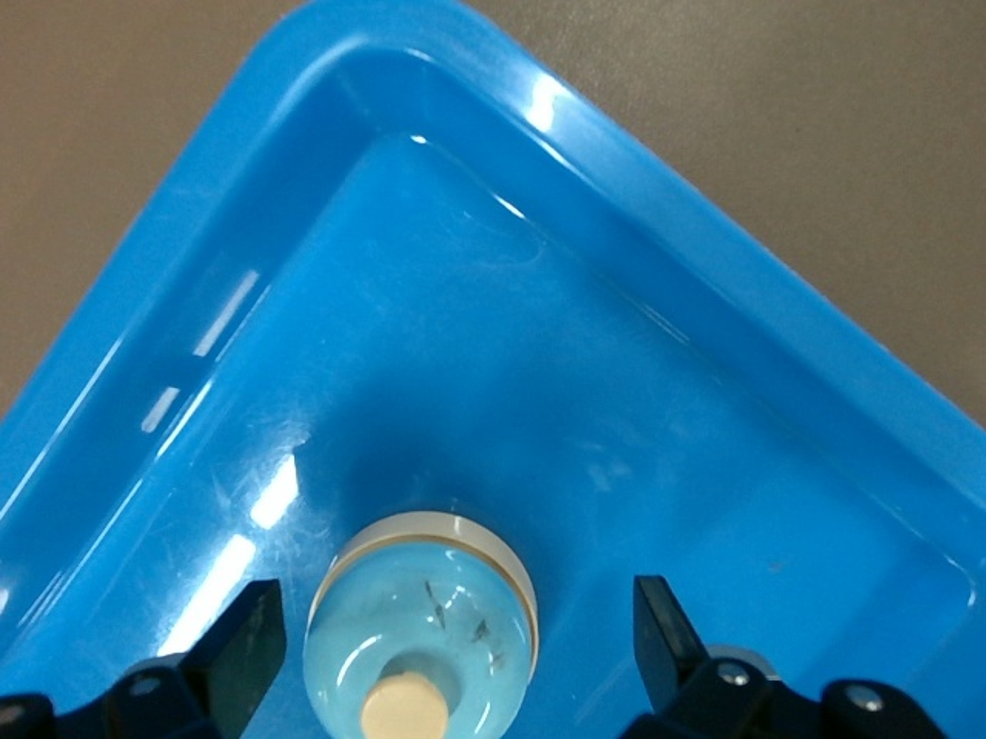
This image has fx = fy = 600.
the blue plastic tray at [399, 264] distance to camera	16.4 cm
